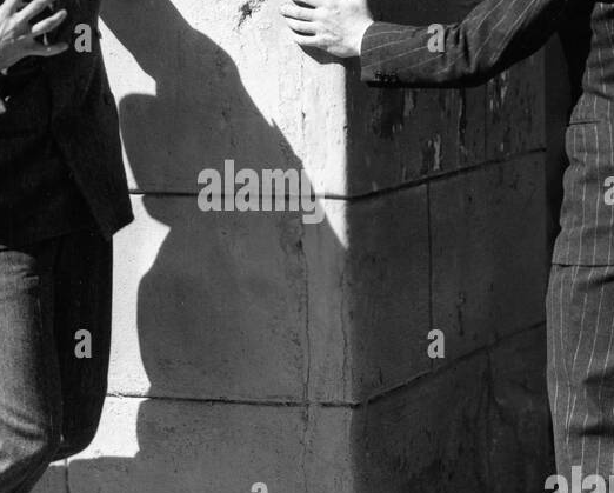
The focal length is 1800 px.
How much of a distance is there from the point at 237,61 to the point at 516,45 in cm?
88

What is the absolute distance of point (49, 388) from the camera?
13.9ft

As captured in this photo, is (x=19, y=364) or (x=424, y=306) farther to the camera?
(x=424, y=306)

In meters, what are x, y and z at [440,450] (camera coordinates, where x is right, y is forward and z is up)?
(0.39, 5.23, -0.59)

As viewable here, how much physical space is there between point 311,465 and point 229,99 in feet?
3.21

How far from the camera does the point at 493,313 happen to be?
5598 mm

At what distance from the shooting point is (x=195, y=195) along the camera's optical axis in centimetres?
477

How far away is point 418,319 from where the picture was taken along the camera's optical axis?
5.04m

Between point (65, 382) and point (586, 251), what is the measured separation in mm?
1319

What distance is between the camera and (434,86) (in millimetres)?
4185

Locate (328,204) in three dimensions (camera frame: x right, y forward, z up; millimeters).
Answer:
(56, 4644, 109)

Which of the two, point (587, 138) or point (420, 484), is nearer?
point (587, 138)

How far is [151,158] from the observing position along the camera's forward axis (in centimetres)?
480

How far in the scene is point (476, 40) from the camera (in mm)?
4113

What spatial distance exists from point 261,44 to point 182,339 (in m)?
0.82

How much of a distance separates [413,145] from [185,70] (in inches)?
27.3

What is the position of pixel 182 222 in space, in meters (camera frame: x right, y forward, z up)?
(-0.33, 4.79, 0.06)

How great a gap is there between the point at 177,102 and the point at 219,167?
0.69 ft

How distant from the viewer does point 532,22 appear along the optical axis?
4065mm

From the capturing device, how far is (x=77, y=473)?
4907 millimetres

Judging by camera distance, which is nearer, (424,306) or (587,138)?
(587,138)
